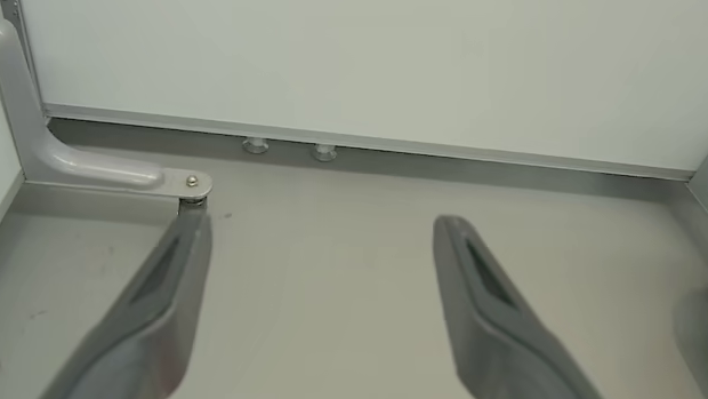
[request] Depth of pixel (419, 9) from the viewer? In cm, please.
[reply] approximately 64.7 cm
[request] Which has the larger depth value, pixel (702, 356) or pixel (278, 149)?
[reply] pixel (278, 149)
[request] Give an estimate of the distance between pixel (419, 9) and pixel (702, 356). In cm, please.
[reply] approximately 53.5 cm
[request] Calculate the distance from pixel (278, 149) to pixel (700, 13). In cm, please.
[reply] approximately 56.5 cm
